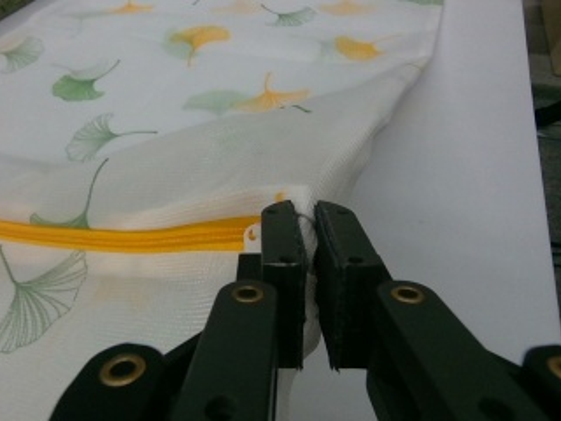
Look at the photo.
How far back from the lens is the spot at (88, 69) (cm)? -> Close to 31.8cm.
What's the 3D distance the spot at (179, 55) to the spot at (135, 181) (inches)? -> roughly 6.7in
